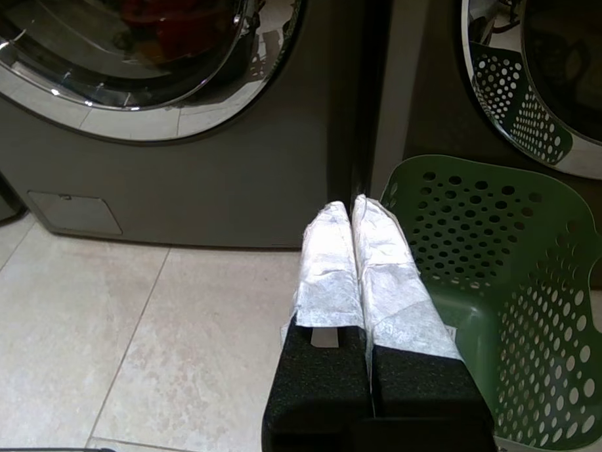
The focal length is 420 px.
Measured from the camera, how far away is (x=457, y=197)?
2.149 feet

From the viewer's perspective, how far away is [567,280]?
0.557 metres

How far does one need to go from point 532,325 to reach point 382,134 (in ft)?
1.213

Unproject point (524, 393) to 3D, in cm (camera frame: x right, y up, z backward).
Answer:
(31.3, -23.4, -58.0)

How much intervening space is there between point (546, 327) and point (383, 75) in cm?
42.1

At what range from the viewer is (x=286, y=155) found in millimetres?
693

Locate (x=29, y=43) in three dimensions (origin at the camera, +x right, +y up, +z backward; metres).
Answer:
(-0.382, 0.257, -0.612)

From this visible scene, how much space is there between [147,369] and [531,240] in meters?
0.674

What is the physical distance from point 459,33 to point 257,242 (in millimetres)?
538

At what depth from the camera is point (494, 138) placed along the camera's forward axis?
22.65 inches

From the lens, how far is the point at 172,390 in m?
0.721

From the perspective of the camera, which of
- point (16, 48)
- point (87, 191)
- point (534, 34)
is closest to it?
point (534, 34)

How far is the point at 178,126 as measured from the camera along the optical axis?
0.655 meters

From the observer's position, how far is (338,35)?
543mm

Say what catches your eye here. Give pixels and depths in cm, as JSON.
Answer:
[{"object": "pink-red garment", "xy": [169, 20], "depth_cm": 55.7}, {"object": "basket", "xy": [517, 288], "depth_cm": 70.4}]

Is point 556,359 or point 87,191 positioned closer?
point 556,359

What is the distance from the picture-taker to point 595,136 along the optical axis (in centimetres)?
54.4

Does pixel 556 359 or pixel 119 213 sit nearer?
pixel 556 359
